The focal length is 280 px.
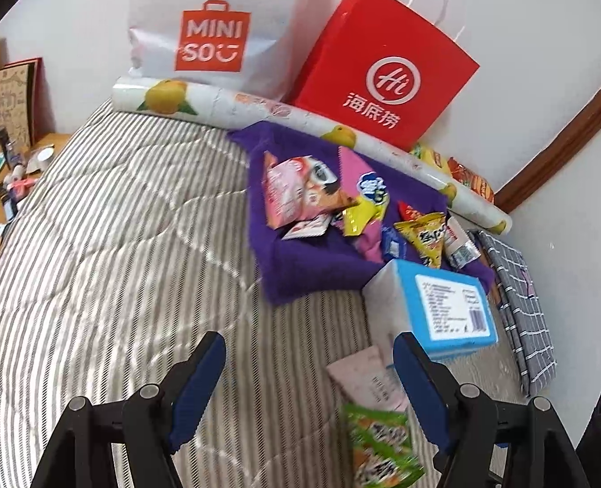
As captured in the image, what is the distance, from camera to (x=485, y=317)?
252mm

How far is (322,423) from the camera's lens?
17.8cm

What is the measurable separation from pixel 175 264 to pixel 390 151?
1.146ft

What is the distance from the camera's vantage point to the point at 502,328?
36.5cm

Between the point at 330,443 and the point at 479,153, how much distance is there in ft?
2.378

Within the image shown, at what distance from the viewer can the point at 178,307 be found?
0.627 feet

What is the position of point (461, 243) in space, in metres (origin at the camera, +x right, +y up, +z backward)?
(0.220, 0.005, -0.330)

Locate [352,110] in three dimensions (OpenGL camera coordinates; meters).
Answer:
(0.081, 0.214, -0.395)

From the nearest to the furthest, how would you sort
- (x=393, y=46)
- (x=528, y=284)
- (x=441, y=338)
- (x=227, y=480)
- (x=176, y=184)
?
(x=227, y=480) → (x=441, y=338) → (x=176, y=184) → (x=393, y=46) → (x=528, y=284)

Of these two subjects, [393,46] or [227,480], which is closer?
[227,480]

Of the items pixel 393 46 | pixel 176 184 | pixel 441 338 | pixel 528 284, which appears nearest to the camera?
pixel 441 338

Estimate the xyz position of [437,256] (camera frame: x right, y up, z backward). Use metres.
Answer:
(0.180, -0.014, -0.329)

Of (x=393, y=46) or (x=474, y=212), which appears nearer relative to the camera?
(x=393, y=46)

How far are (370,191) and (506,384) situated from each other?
35.9 centimetres

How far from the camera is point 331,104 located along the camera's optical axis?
0.387 metres

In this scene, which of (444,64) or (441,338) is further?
(444,64)

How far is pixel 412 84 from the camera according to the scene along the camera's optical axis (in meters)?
0.347

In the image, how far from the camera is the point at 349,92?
1.213ft

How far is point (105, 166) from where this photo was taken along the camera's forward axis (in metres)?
0.234

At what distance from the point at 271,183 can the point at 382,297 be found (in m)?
0.142

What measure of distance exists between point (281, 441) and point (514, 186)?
2.878 feet

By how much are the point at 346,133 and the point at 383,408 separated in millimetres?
345

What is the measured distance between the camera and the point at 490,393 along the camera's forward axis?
26.5 cm
